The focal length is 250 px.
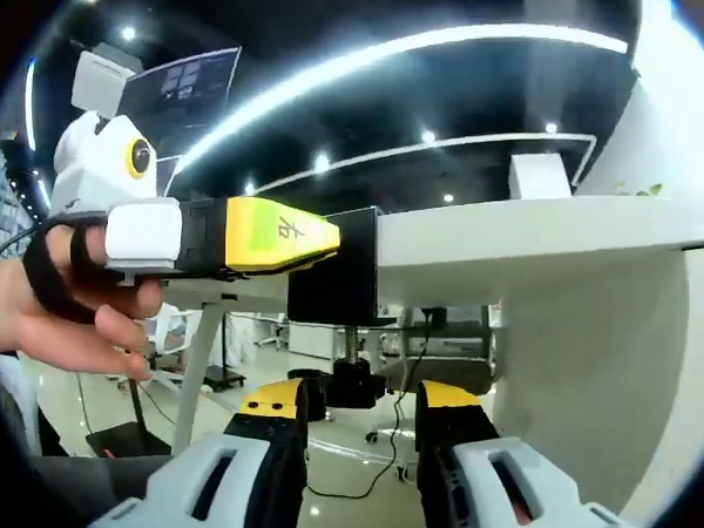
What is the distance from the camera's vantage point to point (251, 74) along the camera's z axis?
201.2 centimetres

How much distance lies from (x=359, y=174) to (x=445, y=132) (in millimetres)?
1624

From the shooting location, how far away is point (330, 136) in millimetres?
3144

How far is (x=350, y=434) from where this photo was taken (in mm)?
1083

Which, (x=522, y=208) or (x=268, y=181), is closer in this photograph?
(x=522, y=208)

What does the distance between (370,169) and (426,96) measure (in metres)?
1.668

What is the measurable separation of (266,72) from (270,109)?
62.3 centimetres

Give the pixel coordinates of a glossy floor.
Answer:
(363, 485)

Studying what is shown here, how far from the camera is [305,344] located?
3181 mm

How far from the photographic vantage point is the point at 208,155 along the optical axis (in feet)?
11.045

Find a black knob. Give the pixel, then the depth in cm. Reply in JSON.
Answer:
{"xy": [354, 385], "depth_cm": 11.0}

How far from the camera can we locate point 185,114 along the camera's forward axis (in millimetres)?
624

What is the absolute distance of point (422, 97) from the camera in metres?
2.311

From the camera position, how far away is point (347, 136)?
3129 mm

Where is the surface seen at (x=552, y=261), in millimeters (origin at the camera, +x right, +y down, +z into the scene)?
(89, -1, 85)

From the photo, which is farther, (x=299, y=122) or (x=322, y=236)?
(x=299, y=122)

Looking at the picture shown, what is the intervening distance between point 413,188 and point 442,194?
0.587 metres

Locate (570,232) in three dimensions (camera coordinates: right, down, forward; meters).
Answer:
(0.089, -0.013, 0.071)

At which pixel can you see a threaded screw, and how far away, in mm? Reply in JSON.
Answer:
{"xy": [350, 342], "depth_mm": 126}

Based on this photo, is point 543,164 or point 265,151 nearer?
point 543,164

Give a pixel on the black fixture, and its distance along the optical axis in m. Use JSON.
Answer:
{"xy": [334, 268], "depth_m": 0.115}
